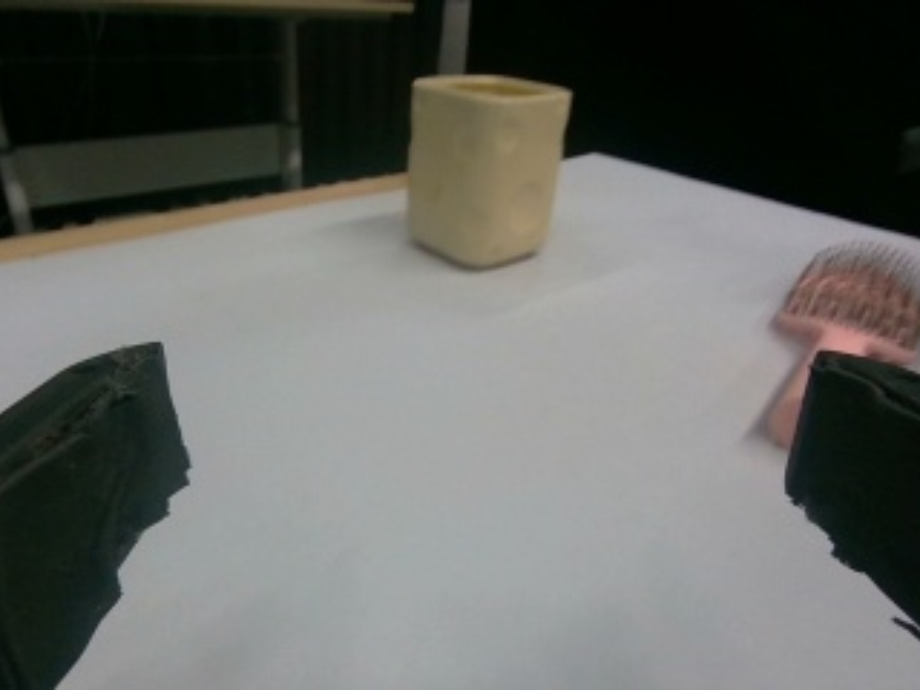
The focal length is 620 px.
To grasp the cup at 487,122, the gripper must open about 9.7 cm.
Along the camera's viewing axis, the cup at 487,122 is 36.4 cm out.
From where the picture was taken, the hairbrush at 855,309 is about 34.5 cm away.
